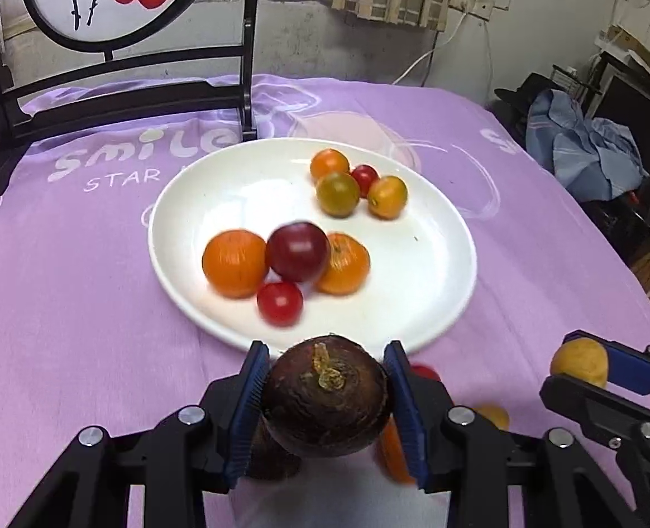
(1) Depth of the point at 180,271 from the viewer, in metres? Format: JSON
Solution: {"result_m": 0.220}
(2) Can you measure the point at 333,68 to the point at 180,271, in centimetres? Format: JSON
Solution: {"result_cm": 100.1}
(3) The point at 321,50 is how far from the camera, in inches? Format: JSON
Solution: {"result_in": 36.4}
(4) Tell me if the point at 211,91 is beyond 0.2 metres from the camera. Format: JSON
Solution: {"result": true}
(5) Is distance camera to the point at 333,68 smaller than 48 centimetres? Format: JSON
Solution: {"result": false}
